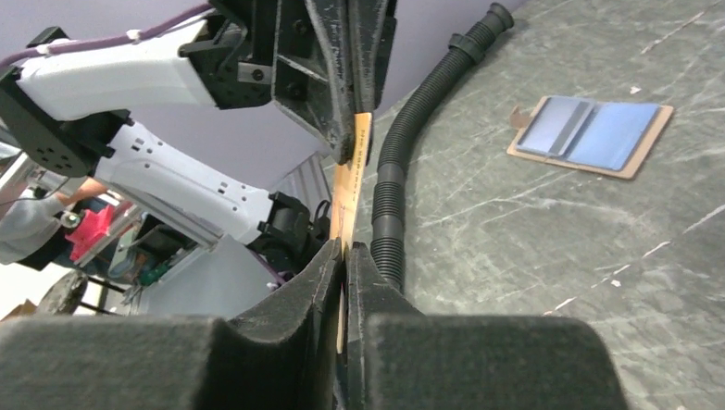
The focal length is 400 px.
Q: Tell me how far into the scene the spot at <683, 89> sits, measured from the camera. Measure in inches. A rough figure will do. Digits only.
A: 18
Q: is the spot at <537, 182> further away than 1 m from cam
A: No
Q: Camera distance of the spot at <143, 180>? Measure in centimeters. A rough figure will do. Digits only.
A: 45
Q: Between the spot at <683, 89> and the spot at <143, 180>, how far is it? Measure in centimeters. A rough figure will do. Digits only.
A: 63
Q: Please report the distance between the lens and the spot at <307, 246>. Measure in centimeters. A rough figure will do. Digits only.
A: 57
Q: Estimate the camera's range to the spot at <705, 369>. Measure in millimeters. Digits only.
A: 316
